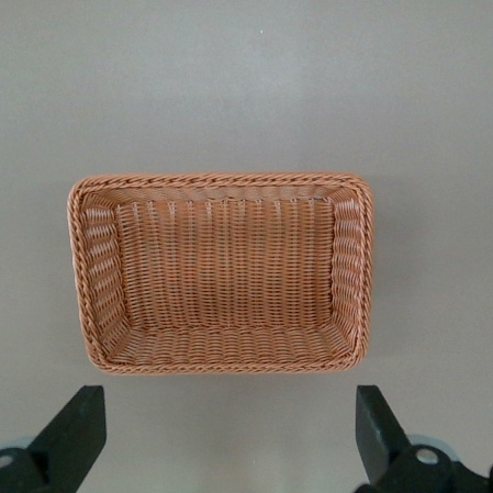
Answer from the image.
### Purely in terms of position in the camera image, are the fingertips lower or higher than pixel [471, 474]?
higher

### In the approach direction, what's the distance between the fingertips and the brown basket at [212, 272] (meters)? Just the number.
0.386

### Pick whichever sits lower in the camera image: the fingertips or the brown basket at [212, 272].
the fingertips

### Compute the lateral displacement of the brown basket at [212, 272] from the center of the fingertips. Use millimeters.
49 left

